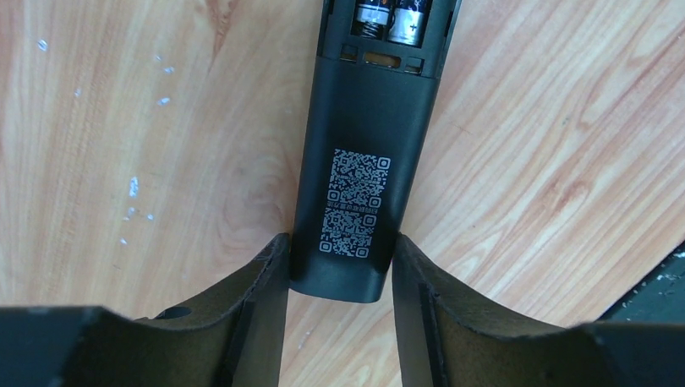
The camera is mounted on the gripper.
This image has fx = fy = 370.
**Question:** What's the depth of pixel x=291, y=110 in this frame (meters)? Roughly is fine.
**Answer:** Roughly 0.13 meters from the viewpoint.

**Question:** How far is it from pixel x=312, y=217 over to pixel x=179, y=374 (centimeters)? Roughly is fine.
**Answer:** roughly 8 centimeters

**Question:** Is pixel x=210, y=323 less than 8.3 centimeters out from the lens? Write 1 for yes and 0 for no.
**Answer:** 1

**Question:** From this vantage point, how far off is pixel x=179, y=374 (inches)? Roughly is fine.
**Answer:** It's about 2 inches away.

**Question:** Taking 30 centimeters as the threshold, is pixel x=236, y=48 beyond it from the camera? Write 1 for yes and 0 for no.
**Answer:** 0

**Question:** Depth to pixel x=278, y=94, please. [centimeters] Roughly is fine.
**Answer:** It's 13 centimeters away.

